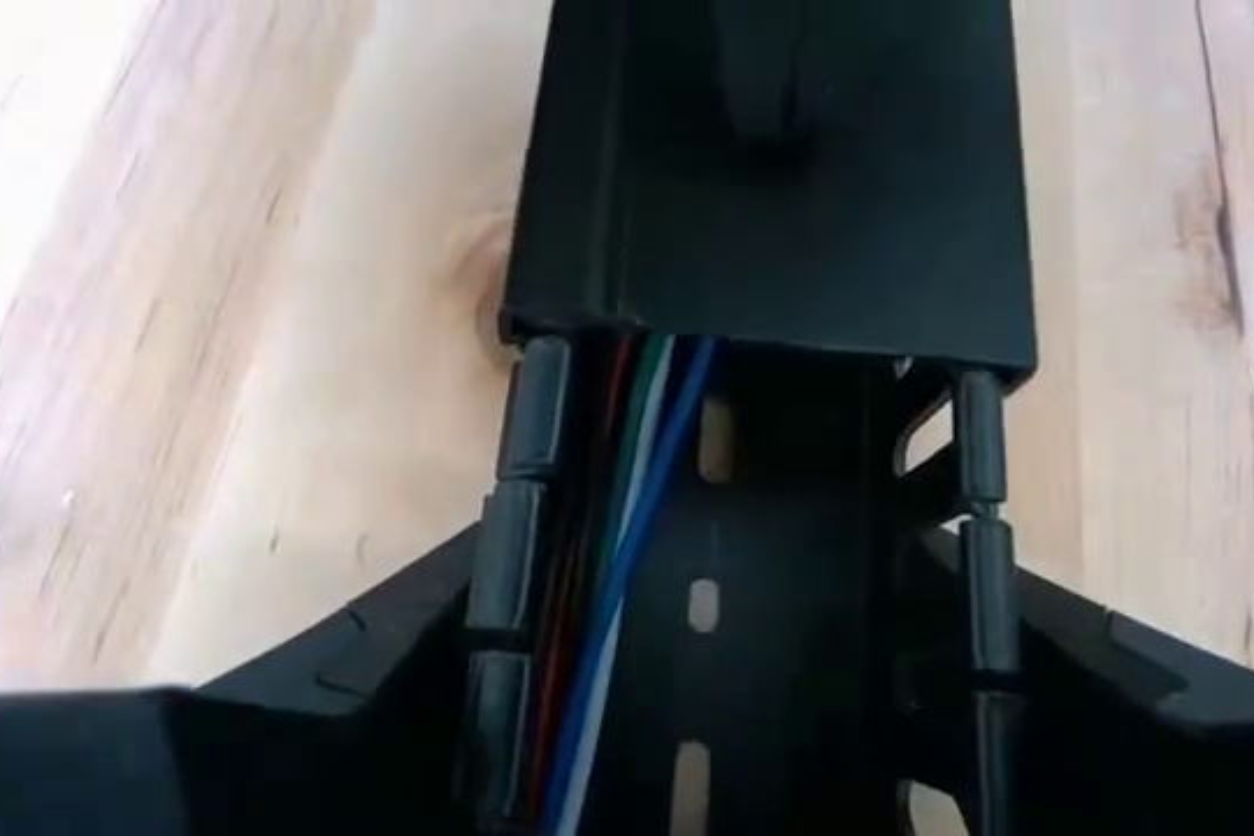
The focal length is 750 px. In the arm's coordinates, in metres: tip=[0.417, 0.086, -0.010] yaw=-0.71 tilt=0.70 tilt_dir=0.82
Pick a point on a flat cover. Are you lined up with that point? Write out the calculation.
Flat cover: at (774, 210)
Spot straight below the gripper: (712, 557)
Error right in the image: about 0.002 m
Error up in the image: about 0.027 m
Image right, in the arm's axes = (cos(yaw), sin(yaw)) = (cos(-0.71), sin(-0.71)) = (0.758, -0.652)
Image up, in the arm's axes = (-sin(yaw), cos(yaw)) = (0.652, 0.758)
Move = error right * image right + error up * image up = 0.002 * (0.758, -0.652) + 0.027 * (0.652, 0.758) = (0.019, 0.019) m
New position = tip + move = (0.417, 0.086) + (0.019, 0.019) = (0.436, 0.105) m
Distance to move = sqrt(0.019^2 + 0.019^2) = 0.027 m
Lined up (within 0.02 m)? 0.027 >= 0.02, so no
